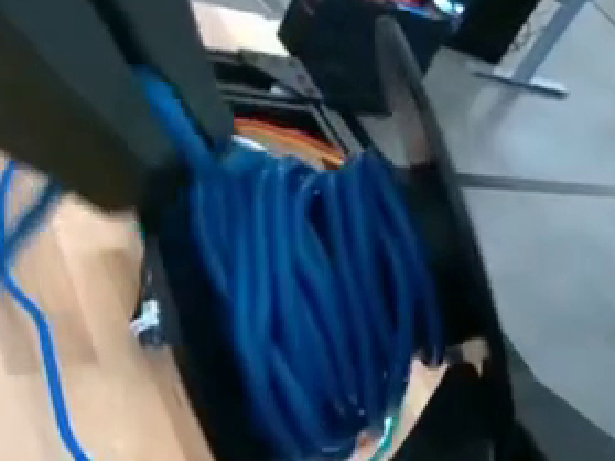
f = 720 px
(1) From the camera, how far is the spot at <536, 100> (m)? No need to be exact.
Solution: 3.32 meters
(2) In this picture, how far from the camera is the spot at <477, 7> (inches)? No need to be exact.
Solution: 127 inches
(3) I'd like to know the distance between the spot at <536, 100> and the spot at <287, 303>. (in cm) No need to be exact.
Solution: 348 centimeters
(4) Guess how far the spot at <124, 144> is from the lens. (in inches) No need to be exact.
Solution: 3 inches
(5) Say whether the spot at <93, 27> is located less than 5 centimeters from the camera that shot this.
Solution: No
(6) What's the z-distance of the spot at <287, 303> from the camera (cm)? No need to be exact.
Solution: 9 centimeters
